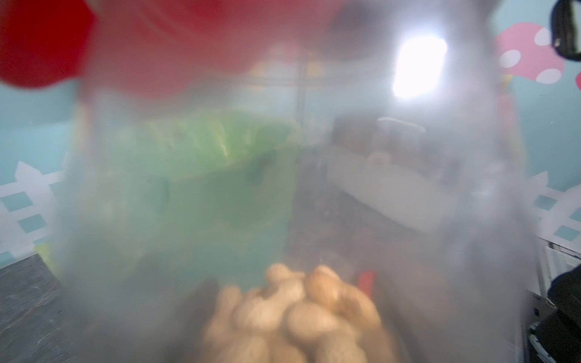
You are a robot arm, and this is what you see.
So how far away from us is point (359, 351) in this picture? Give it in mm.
57 mm
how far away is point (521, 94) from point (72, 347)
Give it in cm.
90.1 cm
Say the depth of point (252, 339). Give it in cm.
6.5 cm
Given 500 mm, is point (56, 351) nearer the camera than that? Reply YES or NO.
YES
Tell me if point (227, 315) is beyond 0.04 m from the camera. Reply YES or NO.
YES
